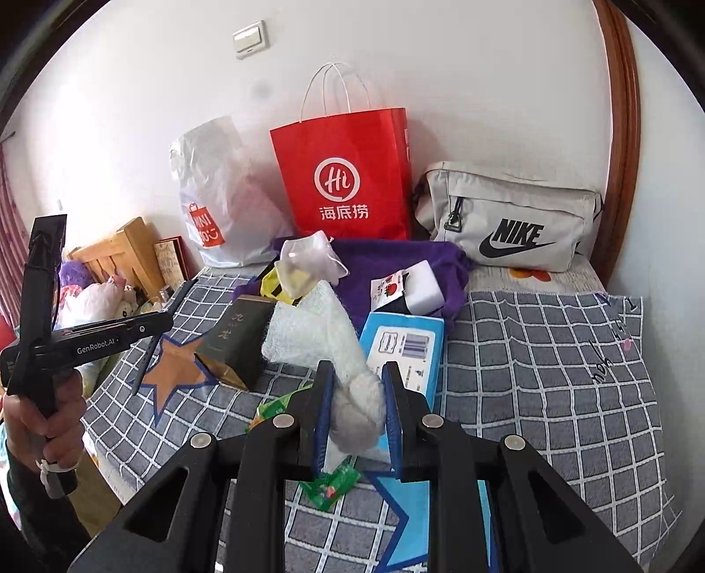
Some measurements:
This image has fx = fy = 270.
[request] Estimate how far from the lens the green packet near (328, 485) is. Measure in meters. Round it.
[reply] 0.22
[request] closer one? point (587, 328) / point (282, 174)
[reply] point (587, 328)
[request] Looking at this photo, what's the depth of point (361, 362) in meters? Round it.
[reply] 0.11
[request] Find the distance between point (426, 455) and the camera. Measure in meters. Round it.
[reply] 0.07
